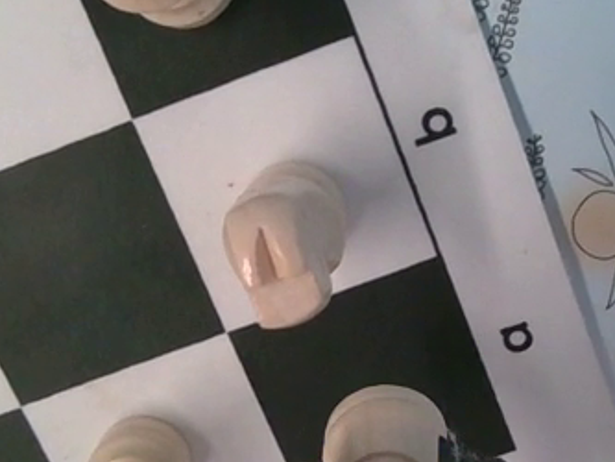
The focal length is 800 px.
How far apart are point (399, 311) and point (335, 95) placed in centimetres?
3.7

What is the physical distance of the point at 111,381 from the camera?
136 millimetres

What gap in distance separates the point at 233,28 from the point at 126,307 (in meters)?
0.048

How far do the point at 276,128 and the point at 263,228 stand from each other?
0.038 meters

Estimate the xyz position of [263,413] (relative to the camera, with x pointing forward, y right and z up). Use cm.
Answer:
(13.5, -0.7, -3.1)

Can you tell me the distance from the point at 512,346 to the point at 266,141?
5.3 centimetres

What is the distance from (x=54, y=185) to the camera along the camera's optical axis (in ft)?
0.425

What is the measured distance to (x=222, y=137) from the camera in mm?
126

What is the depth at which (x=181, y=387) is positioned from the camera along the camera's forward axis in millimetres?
135

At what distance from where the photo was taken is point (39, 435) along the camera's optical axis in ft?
0.453

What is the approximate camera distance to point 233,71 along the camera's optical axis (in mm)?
124

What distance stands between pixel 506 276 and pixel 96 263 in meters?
0.067

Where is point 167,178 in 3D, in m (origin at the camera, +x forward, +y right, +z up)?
(0.128, -0.022, 0.008)

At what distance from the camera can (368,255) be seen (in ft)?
0.422

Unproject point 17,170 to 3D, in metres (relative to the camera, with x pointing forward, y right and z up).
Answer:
(0.129, -0.045, 0.009)

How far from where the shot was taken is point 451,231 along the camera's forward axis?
127 mm

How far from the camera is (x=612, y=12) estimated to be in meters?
0.120

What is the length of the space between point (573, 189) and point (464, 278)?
0.023 m
